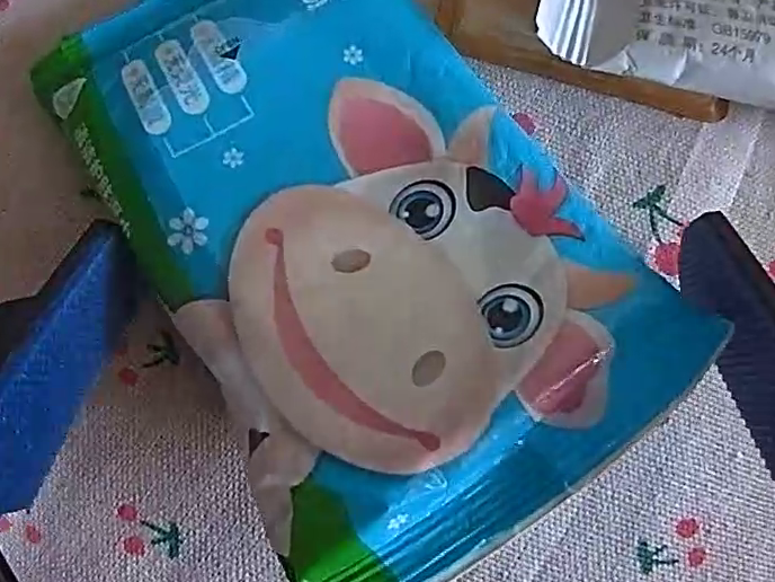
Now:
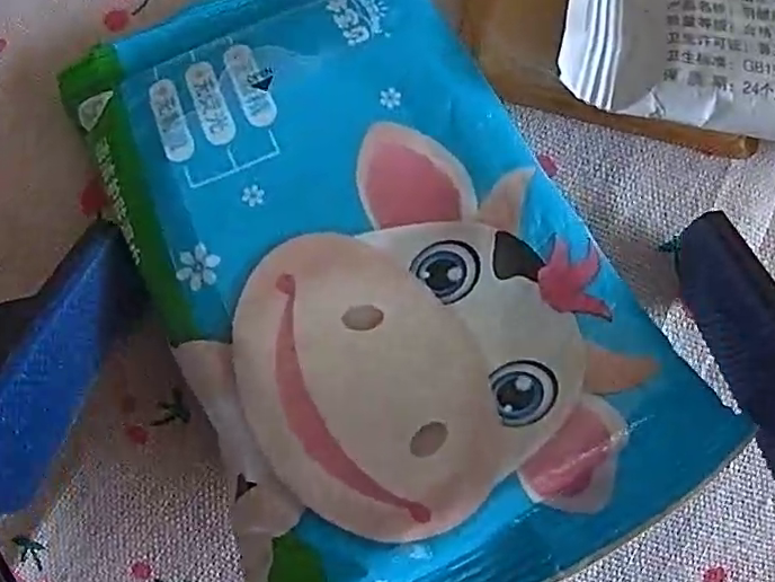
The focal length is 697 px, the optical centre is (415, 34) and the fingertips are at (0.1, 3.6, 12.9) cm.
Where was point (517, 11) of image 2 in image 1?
out of view
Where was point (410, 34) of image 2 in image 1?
out of view
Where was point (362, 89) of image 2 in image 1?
[326, 50]
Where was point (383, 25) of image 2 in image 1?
out of view
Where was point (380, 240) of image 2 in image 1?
[358, 186]
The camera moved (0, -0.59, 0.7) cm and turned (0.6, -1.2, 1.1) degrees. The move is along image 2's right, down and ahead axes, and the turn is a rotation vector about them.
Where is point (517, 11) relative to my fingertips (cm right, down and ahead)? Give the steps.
In image 1: out of view, so can't triangulate
Depth by eye ~ 13.2 cm
Right of the camera = (x - centre x) * depth / focal length = (517 - 415) * 13.2 / 697 = 1.9 cm
Down from the camera = (y - centre y) * depth / focal length = (11 - 34) * 13.2 / 697 = -0.4 cm
From the fingertips = (right, down, depth) - fingertips = (1.9, -0.4, 13.2) - (0.1, 3.6, 12.9) = (1.8, -4.0, 0.3) cm
Between the fingers? no
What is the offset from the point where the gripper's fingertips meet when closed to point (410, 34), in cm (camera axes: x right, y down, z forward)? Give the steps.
In image 1: out of view, so can't triangulate
Depth by eye ~ 11.8 cm
Right of the camera = (x - centre x) * depth / focal length = (410 - 415) * 11.8 / 697 = -0.1 cm
Down from the camera = (y - centre y) * depth / focal length = (34 - 34) * 11.8 / 697 = 0.0 cm
From the fingertips = (right, down, depth) - fingertips = (-0.1, 0.0, 11.8) - (0.1, 3.6, 12.9) = (-0.2, -3.6, -1.1) cm
Between the fingers? no
